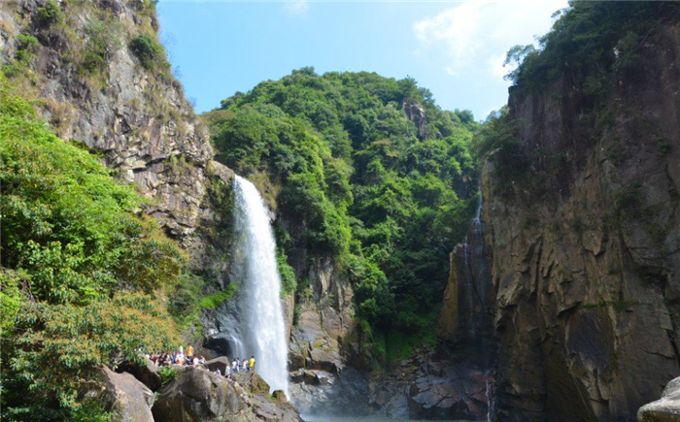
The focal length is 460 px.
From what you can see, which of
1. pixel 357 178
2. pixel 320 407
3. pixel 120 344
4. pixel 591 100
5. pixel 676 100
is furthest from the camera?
pixel 357 178

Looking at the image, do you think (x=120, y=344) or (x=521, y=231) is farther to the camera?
(x=521, y=231)

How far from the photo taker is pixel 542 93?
2298 cm

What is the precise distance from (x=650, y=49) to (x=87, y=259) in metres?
21.1

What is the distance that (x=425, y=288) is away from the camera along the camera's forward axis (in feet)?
106

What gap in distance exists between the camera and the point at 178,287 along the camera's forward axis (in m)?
21.6

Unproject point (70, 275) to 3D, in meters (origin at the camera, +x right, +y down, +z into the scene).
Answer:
(-6.32, 1.53, 10.89)

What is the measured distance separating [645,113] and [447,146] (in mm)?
32289

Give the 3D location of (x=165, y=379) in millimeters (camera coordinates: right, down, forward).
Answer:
(-5147, 4989, 13703)

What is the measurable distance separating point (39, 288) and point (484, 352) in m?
23.0

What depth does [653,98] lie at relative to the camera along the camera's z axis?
17641mm

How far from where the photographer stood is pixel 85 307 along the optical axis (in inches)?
420

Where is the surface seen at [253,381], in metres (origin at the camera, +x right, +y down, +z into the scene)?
(-3.29, 6.46, 17.55)

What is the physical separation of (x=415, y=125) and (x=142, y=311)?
1872 inches

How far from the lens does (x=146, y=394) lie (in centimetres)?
1239

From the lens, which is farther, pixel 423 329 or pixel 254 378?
pixel 423 329

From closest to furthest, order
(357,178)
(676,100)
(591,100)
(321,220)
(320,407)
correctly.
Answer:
(676,100), (591,100), (320,407), (321,220), (357,178)

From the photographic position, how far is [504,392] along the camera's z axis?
74.9 feet

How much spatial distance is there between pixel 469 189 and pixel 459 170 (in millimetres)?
2169

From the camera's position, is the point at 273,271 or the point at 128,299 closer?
the point at 128,299

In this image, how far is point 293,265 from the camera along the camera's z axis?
28.8 metres

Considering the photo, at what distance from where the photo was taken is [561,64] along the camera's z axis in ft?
72.3

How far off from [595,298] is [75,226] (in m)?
17.7
